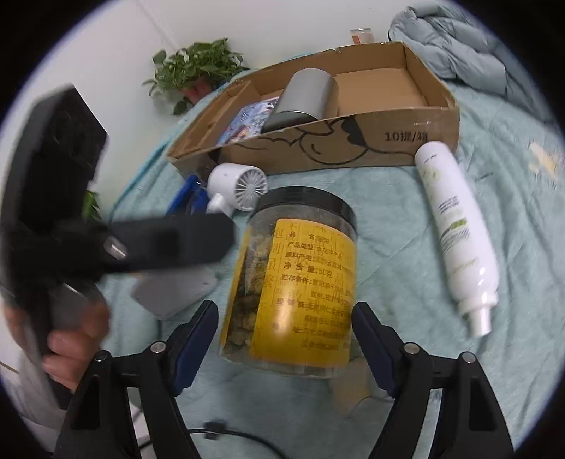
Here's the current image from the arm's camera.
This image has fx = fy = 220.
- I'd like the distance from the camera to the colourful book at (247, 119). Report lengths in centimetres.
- 33.0 cm
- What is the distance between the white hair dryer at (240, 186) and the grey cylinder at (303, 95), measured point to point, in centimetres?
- 13.4 cm
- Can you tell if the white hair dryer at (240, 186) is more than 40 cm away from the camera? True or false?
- false
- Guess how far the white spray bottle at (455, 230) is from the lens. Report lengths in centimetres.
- 11.5 cm
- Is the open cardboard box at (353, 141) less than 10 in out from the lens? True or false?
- true
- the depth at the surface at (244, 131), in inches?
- 12.0 in
